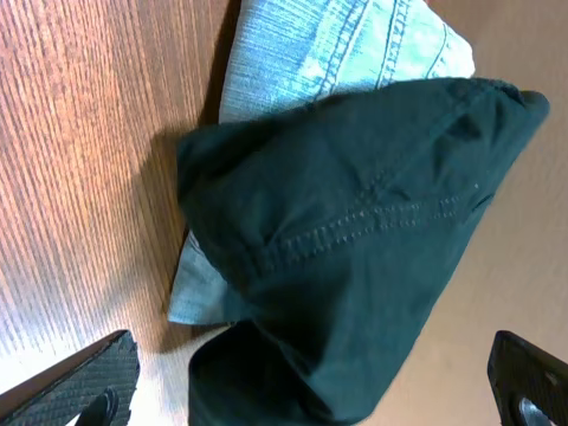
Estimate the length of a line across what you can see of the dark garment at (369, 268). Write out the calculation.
Real size ≈ 14.8 cm
Opposite edges: (360, 93), (376, 402)
Size in the image = √((376 - 360)² + (402 - 93)²) = 309 px
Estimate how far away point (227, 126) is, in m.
0.188
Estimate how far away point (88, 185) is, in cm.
17.8
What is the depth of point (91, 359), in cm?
7.7
